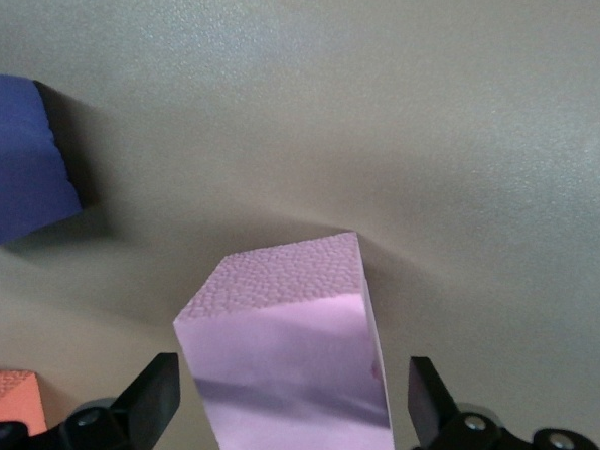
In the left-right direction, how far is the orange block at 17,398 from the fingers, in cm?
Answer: Left: 14.2 centimetres
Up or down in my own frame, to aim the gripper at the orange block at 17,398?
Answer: Down
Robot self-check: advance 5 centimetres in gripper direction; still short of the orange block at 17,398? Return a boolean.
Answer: False
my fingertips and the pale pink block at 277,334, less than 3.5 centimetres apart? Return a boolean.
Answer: False
